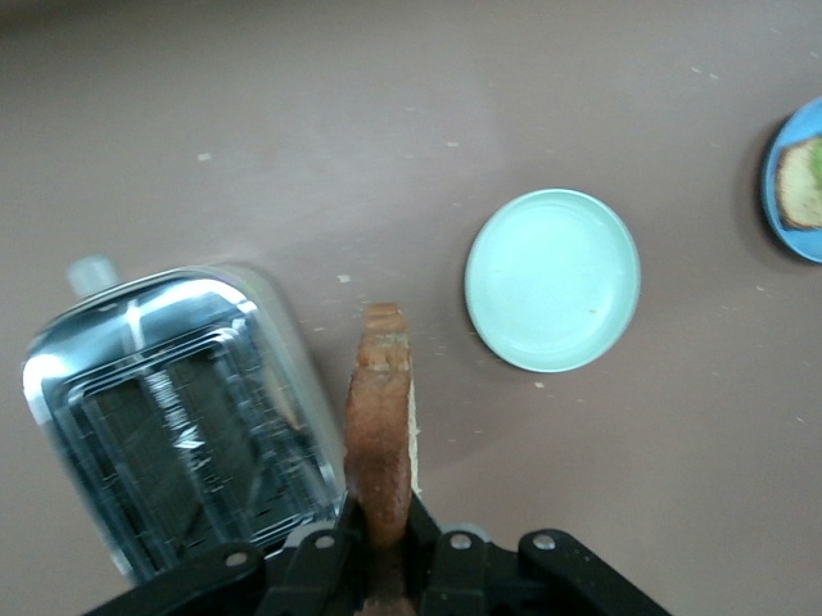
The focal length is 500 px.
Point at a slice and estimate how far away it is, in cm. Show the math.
Location: (798, 179)
Edges: (798, 143), (798, 229)
Apparent size = 229 - 143 = 86 px
Actual size ~ 10.1 cm
Distance from the camera = focal length * actual size / apparent size = 500 * 10.1 / 86 = 58.7 cm
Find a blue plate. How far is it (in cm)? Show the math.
Location: (552, 270)
Edges: (552, 190), (552, 371)
Apparent size = 371 - 190 = 181 px
Actual size ~ 19.8 cm
Distance from the camera = focal length * actual size / apparent size = 500 * 19.8 / 181 = 54.7 cm
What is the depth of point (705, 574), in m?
0.65
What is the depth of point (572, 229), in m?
0.55
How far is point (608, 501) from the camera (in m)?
0.61
